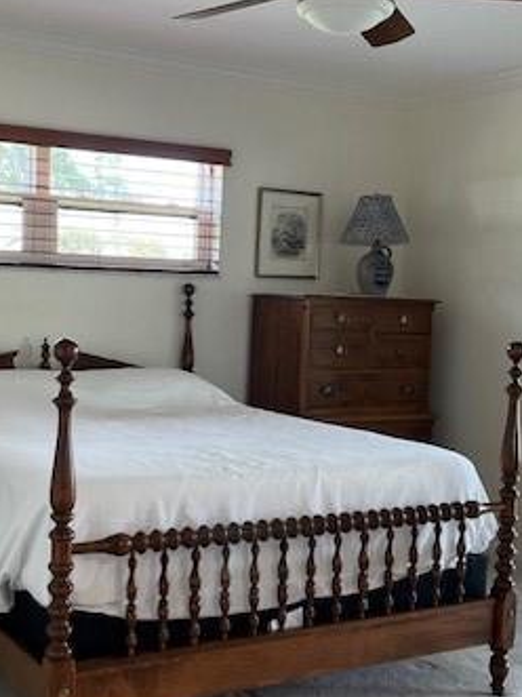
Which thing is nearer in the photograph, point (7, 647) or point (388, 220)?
point (7, 647)

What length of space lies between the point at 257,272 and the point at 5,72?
1.67 meters

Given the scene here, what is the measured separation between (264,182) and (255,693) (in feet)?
9.82

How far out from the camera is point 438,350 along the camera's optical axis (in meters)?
5.91

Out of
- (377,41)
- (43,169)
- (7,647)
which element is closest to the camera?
(7,647)

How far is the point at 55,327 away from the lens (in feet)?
15.9

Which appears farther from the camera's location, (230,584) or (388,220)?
(388,220)

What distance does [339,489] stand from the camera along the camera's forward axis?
10.4ft

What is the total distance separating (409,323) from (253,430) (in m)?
1.81

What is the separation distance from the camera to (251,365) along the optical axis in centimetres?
549

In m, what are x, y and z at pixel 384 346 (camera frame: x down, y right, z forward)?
(-0.01, 0.65, 5.42)

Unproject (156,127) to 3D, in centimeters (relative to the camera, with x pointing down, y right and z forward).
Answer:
(-111, -53, 512)

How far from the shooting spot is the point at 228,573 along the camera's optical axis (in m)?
2.88

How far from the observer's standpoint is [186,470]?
3.00 metres

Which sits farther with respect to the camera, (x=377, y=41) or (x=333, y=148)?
(x=333, y=148)

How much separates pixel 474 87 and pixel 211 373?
208 cm

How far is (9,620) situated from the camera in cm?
298

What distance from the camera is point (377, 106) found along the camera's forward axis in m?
5.91

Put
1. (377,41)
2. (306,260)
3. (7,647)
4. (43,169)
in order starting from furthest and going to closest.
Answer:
(306,260) → (43,169) → (377,41) → (7,647)

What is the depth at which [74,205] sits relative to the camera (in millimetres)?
4928

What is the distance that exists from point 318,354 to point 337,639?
88.5 inches

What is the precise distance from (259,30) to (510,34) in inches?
42.7

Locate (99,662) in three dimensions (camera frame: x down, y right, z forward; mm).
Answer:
(847, -435, 2692)
